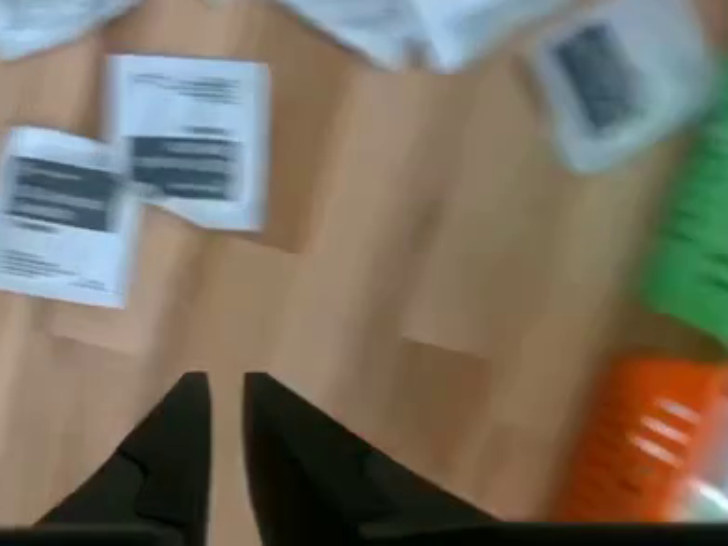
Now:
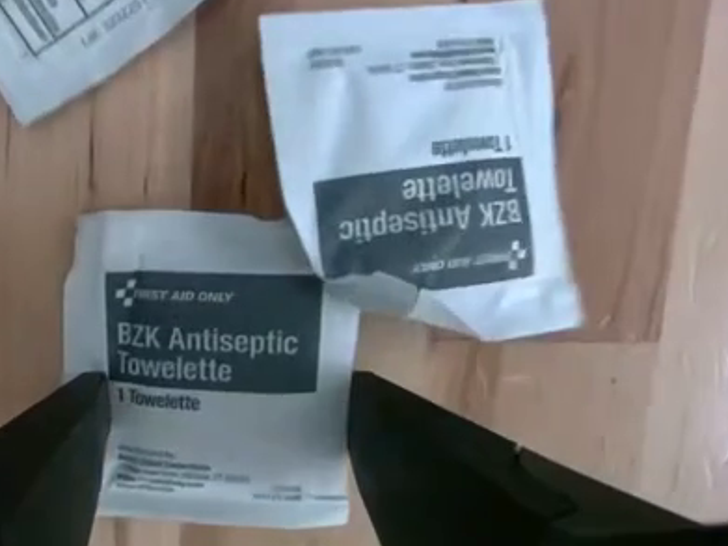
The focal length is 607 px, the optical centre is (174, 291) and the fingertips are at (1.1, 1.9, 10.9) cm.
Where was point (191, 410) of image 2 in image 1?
[48, 233]
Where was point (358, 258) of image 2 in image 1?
[144, 174]
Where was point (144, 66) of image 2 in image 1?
[66, 50]
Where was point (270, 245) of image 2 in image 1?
[103, 157]
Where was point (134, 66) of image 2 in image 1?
[62, 49]
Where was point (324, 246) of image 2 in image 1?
[128, 166]
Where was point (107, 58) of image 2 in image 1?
[49, 40]
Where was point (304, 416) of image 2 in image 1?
[109, 246]
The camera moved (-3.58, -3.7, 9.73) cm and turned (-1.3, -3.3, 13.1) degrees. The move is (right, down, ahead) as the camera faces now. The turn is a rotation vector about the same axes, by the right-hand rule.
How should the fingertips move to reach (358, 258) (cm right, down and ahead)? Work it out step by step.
Match in image 1: (144, 174)
Lens distortion: small
With the camera's turn undone = (144, 174) rotated by (1.3, 3.3, -13.1) degrees = (151, 166)
Parallax in x = 151 - 358 = -207 px
Pixels from centre = 151 - 174 = -23 px
Depth = (focal length × move right - pixels from centre × move ahead) / parallax = (607 × (-3.58) - (-23) × 9.73) / (-207) = (-2173.06 - (-223.79)) / (-207) = -1949.27 / (-207) = 9.4 cm
Right of the camera = (x - centre x) × depth / focal length = (358 - 174) × 9.4 / 607 = 2.8 cm
Down from the camera = (y - centre y) × depth / focal length = (258 - 291) × 9.4 / 607 = -0.5 cm
Offset = (right, down, depth) - fingertips = (2.8, -0.5, 9.4) - (1.1, 1.9, 10.9) = (1.7, -2.4, -1.5) cm
Between the fingers? no
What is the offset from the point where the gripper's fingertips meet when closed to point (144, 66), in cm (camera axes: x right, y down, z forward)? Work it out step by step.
Match in image 1: (66, 50)
Lens distortion: small
With the camera's turn undone = (66, 50) rotated by (1.3, 3.3, -13.1) degrees = (48, 64)
Parallax in x = 48 - 144 = -96 px
Pixels from centre = 48 - 174 = -126 px
Depth = (focal length × move right - pixels from centre × move ahead) / parallax = (607 × (-3.58) - (-126) × 9.73) / (-96) = (-2173.06 - (-1225.98)) / (-96) = -947.08 / (-96) = 9.9 cm
Right of the camera = (x - centre x) × depth / focal length = (144 - 174) × 9.9 / 607 = -0.5 cm
Down from the camera = (y - centre y) × depth / focal length = (66 - 291) × 9.9 / 607 = -3.7 cm
Offset = (right, down, depth) - fingertips = (-0.5, -3.7, 9.9) - (1.1, 1.9, 10.9) = (-1.6, -5.6, -1.0) cm
Between the fingers? no
